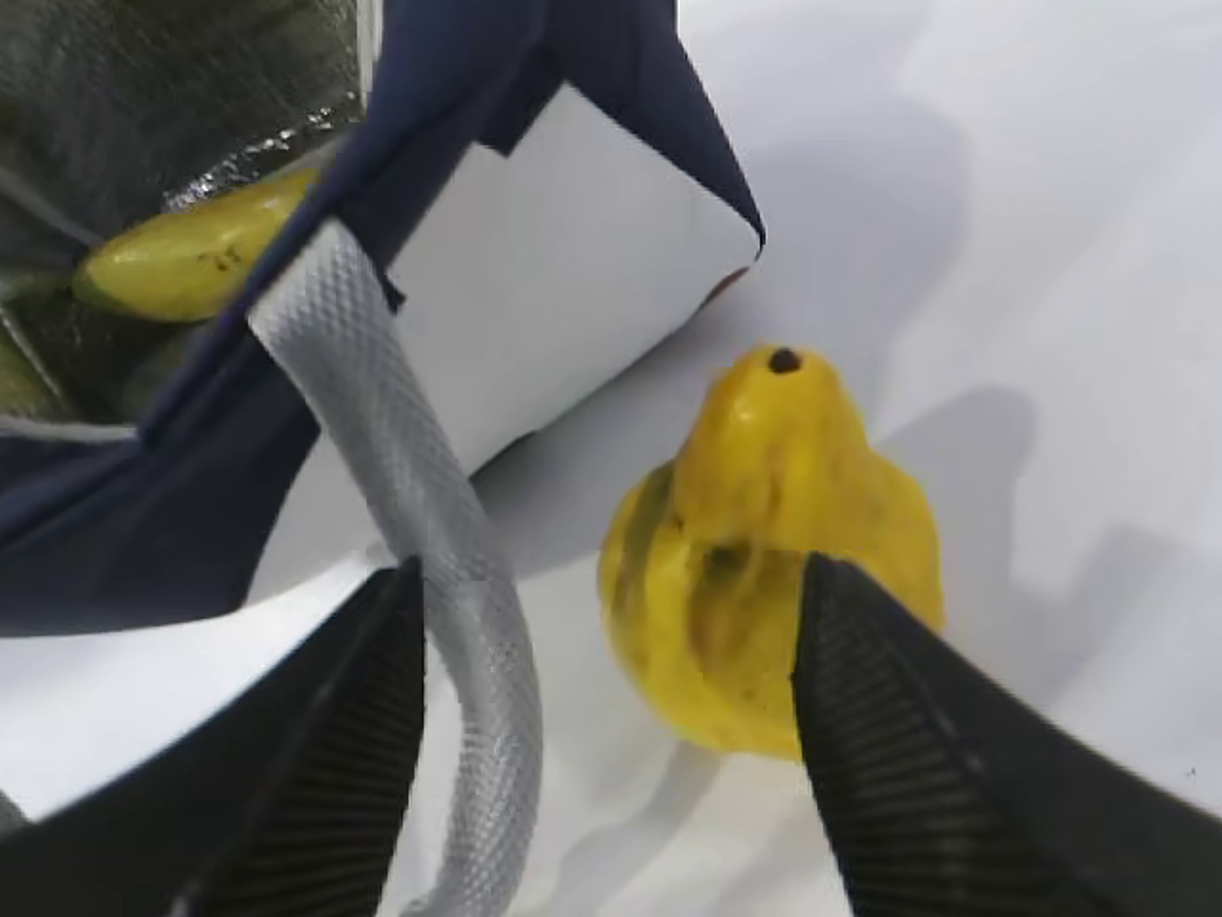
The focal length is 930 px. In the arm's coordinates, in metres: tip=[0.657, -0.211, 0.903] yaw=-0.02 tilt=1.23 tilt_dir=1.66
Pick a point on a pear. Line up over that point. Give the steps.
Pear: at (766, 545)
Going straight down, the gripper lands at: (758, 893)
Offset right in the picture ≈ 0.019 m
Offset up in the picture ≈ 0.039 m
Picture right, in the arm's axes = (cos(yaw), sin(yaw)) = (cos(-0.02), sin(-0.02)) = (1.000, -0.020)
Picture up, in the arm's axes = (-sin(yaw), cos(yaw)) = (0.020, 1.000)
Move = offset right · picture right + offset up · picture up = 0.019 · (1.000, -0.020) + 0.039 · (0.020, 1.000) = (0.020, 0.039) m
Goal = tip + move = (0.657, -0.211) + (0.020, 0.039) = (0.677, -0.172) m
Distance to move = √(0.020² + 0.039²) = 0.044 m
Lined up before moving (within 0.02 m)? 0.044 ≥ 0.02, so no
